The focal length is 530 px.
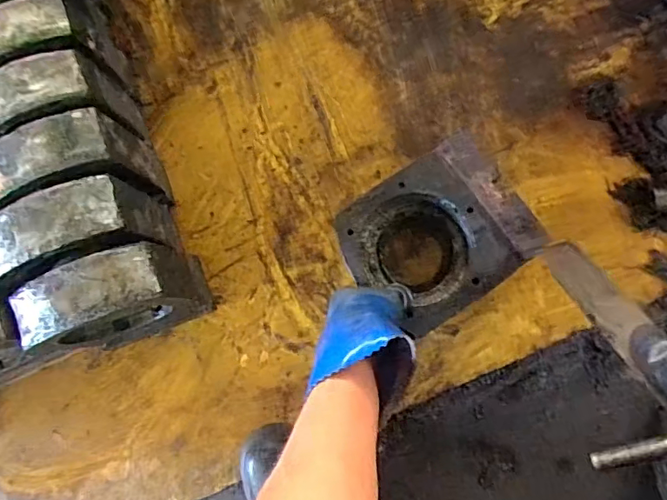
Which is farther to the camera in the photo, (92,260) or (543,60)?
(543,60)

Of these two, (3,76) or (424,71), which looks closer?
(3,76)

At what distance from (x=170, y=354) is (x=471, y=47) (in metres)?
0.513

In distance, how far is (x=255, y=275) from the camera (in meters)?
0.643

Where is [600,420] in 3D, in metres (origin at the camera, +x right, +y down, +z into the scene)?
(0.282, 0.181, 0.585)

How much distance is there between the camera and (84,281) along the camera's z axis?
1.557ft

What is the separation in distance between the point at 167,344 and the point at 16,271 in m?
0.194

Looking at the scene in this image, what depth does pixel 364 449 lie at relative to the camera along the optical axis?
37.1 cm

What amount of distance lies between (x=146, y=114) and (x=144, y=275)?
26.7 centimetres

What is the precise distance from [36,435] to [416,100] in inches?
23.95

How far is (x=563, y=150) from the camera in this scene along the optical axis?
0.627 meters

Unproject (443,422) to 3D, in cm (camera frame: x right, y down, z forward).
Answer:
(12.3, 19.3, 60.6)

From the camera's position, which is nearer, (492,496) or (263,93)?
(492,496)

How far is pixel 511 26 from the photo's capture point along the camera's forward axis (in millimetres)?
640

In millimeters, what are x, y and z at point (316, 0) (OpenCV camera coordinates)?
(-21, -309, 665)

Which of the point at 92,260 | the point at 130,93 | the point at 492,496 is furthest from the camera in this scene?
the point at 130,93

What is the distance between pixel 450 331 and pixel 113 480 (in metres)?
0.430

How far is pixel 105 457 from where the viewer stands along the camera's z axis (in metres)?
0.618

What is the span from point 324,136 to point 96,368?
0.397 metres

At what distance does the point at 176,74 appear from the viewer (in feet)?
2.212

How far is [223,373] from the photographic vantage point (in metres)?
0.627

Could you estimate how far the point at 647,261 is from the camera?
598 millimetres

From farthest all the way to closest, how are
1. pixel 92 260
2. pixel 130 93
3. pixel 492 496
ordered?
1. pixel 130 93
2. pixel 492 496
3. pixel 92 260
